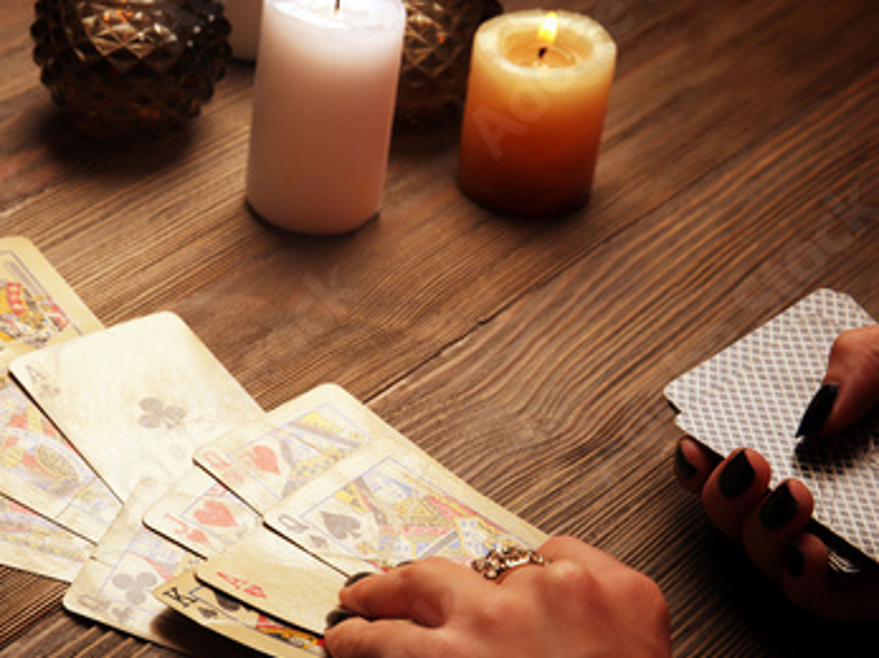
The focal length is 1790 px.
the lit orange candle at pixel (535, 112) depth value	638 mm
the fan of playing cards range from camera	556 mm
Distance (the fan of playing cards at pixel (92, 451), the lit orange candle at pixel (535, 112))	210 mm
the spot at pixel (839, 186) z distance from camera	685 mm
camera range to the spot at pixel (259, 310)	616 mm
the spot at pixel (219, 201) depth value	661 mm
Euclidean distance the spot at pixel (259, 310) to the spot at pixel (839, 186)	239 mm
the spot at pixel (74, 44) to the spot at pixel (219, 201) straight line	77 mm
